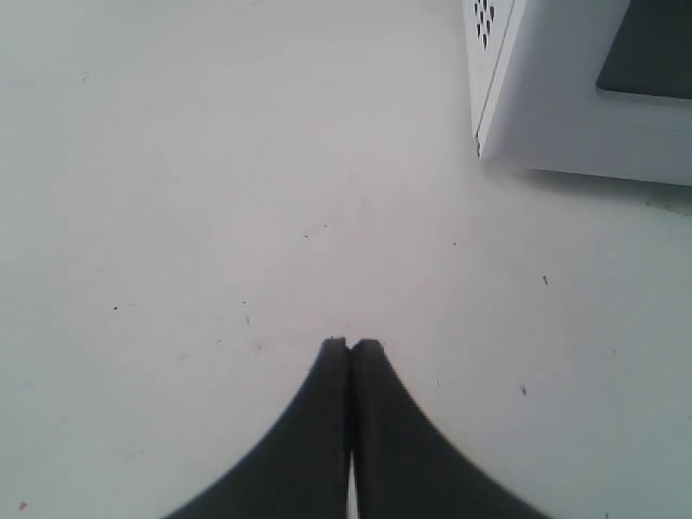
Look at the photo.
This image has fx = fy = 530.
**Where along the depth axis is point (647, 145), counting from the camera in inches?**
13.1

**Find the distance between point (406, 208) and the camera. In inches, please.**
14.3

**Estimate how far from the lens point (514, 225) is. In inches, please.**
13.9

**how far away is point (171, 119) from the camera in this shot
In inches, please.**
17.2

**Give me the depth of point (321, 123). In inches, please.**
17.3

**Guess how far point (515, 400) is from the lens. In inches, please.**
10.3

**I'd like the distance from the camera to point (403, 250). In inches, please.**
13.2

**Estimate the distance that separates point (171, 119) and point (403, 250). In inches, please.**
9.1

